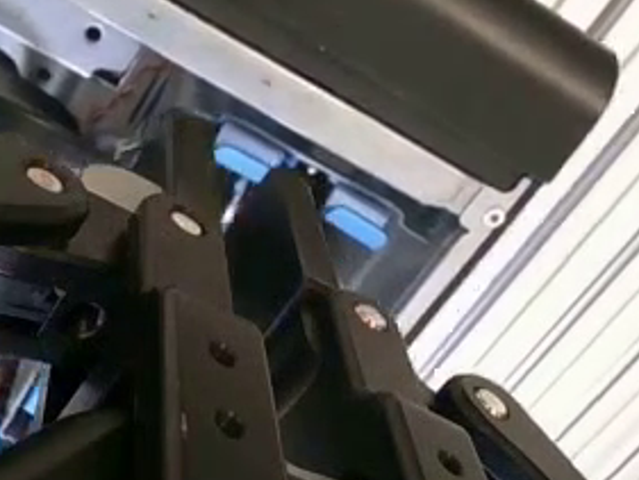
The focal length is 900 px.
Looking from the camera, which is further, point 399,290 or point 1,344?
point 399,290

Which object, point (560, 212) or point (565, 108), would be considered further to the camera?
point (560, 212)

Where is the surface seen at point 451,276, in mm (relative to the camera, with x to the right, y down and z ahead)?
(31, 9, 222)

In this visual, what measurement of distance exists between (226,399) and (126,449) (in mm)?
11

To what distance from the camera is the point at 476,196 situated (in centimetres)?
21.0

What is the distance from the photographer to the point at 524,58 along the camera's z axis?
0.647ft

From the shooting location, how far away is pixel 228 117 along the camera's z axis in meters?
0.211

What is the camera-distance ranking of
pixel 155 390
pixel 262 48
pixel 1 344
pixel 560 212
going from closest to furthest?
1. pixel 155 390
2. pixel 1 344
3. pixel 262 48
4. pixel 560 212

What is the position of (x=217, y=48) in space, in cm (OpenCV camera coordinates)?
(-2.2, -4.0, 18.7)

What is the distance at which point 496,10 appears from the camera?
19.4cm

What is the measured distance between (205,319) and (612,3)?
1.014 ft

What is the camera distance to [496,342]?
43.4cm

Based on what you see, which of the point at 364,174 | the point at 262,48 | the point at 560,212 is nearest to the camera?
the point at 262,48

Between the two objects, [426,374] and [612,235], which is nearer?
[612,235]

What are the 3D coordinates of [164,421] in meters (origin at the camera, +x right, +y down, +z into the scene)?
(-0.014, 0.016, 0.081)

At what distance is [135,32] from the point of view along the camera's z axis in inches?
7.22

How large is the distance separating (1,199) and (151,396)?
0.108 ft

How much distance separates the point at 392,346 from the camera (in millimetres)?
128

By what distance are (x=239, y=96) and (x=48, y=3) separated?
8.8 cm

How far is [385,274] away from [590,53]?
0.245 feet

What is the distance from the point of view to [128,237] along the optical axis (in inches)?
4.65

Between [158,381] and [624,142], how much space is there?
0.341 metres

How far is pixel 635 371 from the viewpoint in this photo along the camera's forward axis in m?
0.449
